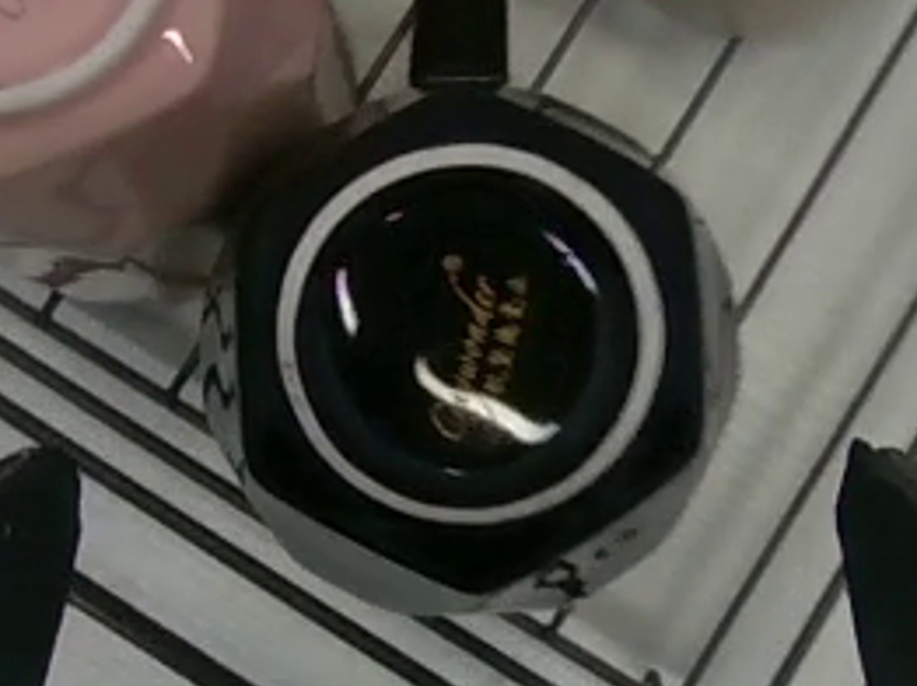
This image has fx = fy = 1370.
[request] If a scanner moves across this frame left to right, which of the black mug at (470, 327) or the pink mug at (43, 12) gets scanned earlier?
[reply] the pink mug
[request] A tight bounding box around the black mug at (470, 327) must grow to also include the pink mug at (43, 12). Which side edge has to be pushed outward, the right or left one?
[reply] left
